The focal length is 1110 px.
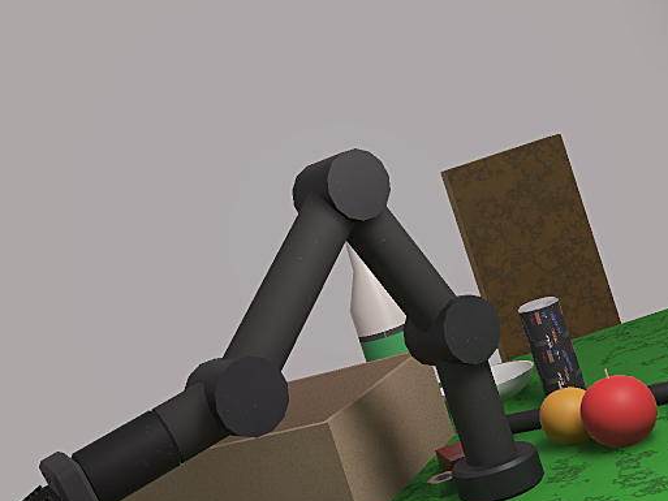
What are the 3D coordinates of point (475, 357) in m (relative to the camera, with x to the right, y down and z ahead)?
(0.143, 0.107, 1.117)

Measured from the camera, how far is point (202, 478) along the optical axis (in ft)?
4.115

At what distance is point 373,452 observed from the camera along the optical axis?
124.0cm

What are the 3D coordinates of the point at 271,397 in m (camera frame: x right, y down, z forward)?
(-0.055, 0.129, 0.973)

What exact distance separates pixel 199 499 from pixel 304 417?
29.1cm

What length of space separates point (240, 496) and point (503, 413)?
0.312 m

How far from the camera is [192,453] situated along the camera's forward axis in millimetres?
963

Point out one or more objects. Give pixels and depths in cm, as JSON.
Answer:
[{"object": "nut", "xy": [442, 486], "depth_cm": 119.3}, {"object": "can", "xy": [551, 345], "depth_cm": 139.2}]

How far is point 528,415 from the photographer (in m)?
1.330

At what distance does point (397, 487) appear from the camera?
1269mm

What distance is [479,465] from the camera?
1.137 meters

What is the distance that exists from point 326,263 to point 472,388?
210mm

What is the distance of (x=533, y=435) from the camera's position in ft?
4.332

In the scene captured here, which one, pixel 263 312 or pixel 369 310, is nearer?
pixel 263 312

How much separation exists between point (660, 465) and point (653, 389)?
0.661 feet

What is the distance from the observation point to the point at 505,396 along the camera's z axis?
1510 mm
